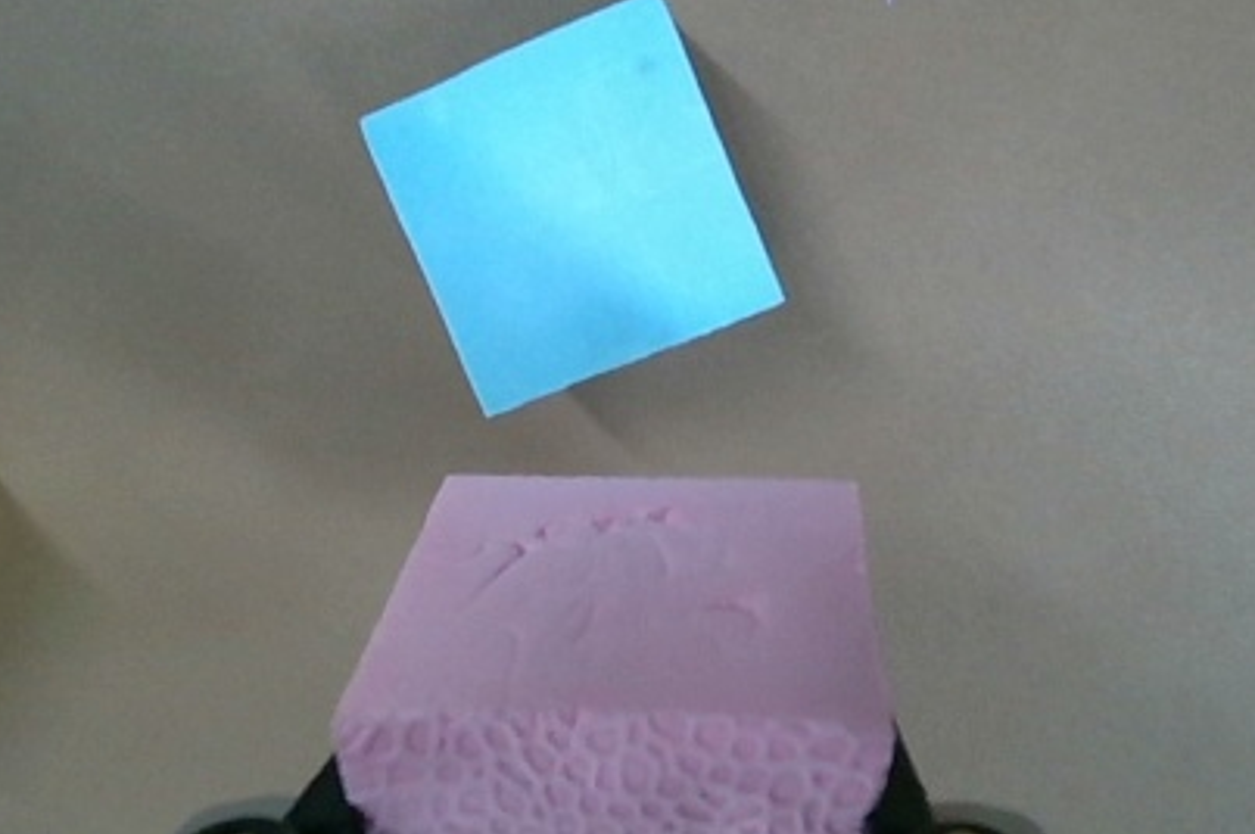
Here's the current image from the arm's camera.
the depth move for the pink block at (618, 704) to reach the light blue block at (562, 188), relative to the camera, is farther
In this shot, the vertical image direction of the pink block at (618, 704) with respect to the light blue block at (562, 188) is down.
